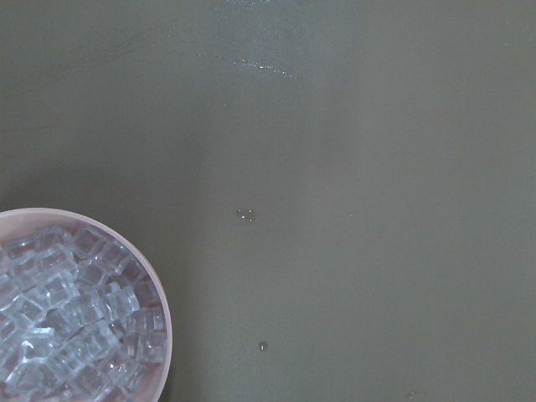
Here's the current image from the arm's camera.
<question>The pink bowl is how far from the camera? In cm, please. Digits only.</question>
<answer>30.6</answer>
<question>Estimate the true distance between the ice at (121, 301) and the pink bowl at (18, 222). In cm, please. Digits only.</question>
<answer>10.4</answer>
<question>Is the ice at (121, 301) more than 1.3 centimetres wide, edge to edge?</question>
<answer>yes</answer>
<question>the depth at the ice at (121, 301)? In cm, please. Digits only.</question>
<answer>32.9</answer>
